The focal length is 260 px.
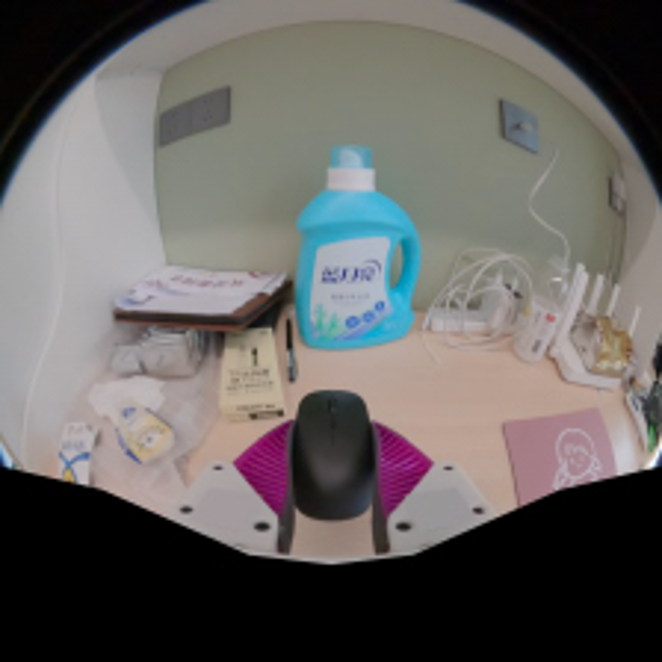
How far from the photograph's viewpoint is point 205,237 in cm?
44.4

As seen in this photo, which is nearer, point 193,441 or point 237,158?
point 193,441

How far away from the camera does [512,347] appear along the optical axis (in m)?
0.384

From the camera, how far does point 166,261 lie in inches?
18.81

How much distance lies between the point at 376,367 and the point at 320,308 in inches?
4.41

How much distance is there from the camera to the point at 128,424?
20.2cm

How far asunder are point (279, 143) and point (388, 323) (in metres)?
0.343

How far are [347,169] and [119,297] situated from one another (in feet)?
1.377

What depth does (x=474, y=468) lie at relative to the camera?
0.215 m

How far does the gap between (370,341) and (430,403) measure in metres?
0.130

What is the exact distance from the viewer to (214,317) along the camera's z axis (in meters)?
0.292

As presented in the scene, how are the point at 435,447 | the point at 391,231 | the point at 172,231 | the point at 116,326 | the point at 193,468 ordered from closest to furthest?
the point at 193,468, the point at 435,447, the point at 391,231, the point at 116,326, the point at 172,231

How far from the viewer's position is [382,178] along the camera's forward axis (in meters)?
0.354

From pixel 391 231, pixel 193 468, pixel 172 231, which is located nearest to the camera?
pixel 193 468

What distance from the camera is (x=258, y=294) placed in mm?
368

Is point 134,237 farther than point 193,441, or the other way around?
point 134,237

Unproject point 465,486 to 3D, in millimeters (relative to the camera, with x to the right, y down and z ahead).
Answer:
(53, 62, 78)

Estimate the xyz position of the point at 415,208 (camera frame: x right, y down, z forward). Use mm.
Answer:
(137, -199, 374)

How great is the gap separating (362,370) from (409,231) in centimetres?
19.7

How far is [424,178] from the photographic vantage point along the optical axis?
34.3cm

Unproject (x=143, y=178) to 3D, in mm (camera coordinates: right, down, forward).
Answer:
(-378, -304, 338)

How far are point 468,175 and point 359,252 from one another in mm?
251

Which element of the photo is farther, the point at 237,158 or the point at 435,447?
the point at 237,158
